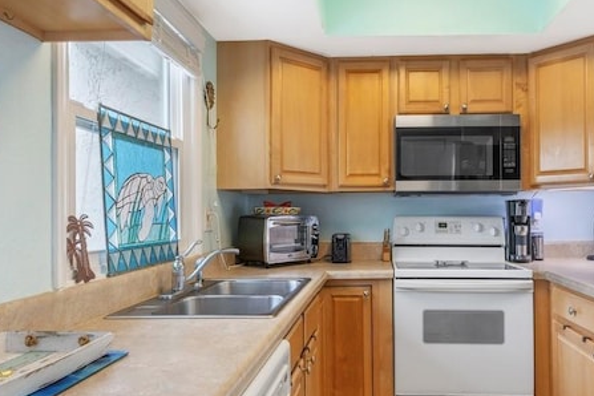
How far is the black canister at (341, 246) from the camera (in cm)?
265.6
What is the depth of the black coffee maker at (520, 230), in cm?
258.0
